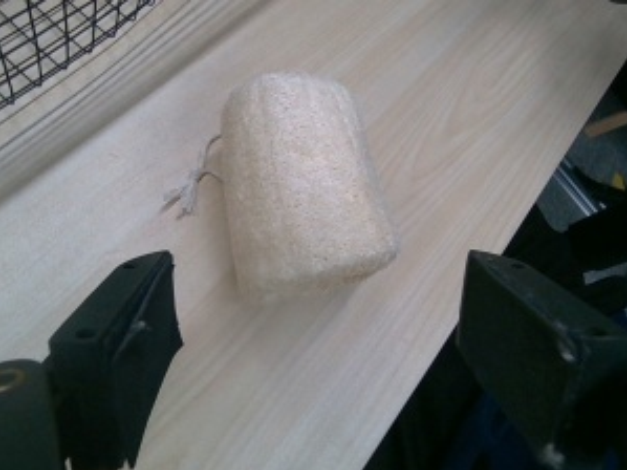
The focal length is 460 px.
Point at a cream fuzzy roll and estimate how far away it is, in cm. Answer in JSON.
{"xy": [309, 225], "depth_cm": 15.3}
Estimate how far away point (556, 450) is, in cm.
6.9
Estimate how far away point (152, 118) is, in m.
0.202
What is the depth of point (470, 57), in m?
0.288
